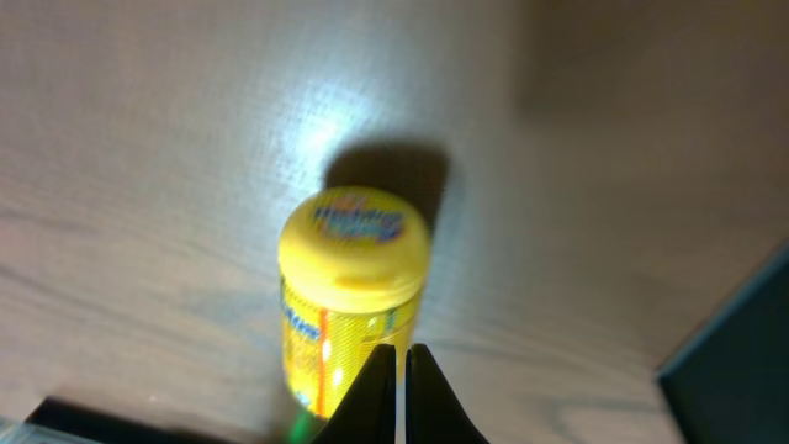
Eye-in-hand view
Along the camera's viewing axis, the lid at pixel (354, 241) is 0.13 m out.
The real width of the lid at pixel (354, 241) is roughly 0.05 m.
